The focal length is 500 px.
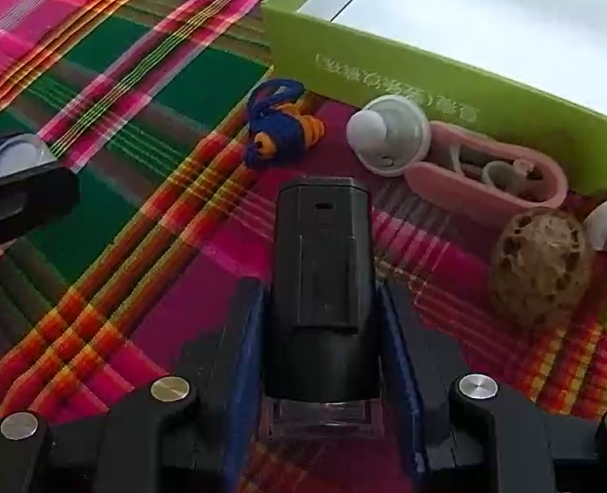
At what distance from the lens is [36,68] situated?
0.223m

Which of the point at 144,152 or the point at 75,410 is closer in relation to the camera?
the point at 75,410

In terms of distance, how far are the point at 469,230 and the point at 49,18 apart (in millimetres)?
258

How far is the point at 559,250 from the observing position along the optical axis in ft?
0.370

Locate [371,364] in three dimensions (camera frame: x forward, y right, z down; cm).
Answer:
(10.9, 1.5, 2.6)

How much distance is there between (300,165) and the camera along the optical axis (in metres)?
0.168

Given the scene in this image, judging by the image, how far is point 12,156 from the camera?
147 millimetres

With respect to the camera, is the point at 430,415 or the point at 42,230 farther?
the point at 42,230

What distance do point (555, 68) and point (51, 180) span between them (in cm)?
18.8

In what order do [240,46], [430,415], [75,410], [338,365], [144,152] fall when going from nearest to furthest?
[430,415] < [338,365] < [75,410] < [144,152] < [240,46]

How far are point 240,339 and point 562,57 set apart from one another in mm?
170

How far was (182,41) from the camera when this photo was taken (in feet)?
0.699

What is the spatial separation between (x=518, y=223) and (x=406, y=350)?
5.5cm

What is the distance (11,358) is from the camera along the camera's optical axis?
0.144 metres

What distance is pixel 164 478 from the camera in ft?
0.221

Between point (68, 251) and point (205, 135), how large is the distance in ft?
0.218

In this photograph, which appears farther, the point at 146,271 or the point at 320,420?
the point at 146,271

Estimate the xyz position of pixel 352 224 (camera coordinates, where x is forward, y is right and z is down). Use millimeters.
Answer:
(121, 12, -5)

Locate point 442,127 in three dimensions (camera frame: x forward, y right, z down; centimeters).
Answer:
(14.8, 4.3, -3.6)

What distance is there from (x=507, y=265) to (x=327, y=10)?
0.135 m

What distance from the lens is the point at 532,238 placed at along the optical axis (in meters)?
0.116

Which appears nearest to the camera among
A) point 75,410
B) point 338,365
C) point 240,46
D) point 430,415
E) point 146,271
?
point 430,415

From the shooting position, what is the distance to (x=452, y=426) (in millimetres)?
77
